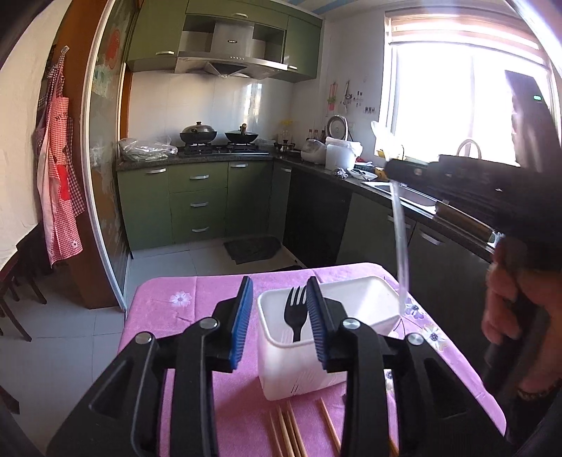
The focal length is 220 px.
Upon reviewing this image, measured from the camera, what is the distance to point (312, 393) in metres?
0.229

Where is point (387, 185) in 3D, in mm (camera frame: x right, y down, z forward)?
(674, -282, 1201)

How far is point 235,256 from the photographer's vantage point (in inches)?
69.37

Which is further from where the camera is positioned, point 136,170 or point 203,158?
point 203,158

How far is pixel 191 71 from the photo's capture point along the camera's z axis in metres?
1.491

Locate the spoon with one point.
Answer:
(398,231)

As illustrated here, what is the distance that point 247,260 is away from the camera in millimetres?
1734

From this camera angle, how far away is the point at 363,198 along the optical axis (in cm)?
102.9

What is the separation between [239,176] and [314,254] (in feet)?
2.795

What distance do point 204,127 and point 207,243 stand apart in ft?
3.317

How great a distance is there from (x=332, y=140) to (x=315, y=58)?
3.838ft

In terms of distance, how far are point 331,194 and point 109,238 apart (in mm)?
1390

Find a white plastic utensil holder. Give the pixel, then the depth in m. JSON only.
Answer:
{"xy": [355, 299], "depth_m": 0.225}

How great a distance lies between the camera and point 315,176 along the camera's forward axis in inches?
52.70

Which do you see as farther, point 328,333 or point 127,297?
point 127,297

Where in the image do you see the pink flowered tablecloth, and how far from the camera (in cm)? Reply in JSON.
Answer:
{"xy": [183, 306], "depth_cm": 35.1}

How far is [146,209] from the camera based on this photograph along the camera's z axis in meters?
1.428

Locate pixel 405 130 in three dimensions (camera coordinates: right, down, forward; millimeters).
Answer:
(984, -776, 1338)

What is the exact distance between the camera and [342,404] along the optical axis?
212 millimetres

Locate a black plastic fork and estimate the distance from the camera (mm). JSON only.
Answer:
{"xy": [296, 312], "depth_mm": 211}

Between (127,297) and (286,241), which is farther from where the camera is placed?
(286,241)

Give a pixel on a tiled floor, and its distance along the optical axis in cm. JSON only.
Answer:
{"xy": [197, 260], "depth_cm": 166.1}
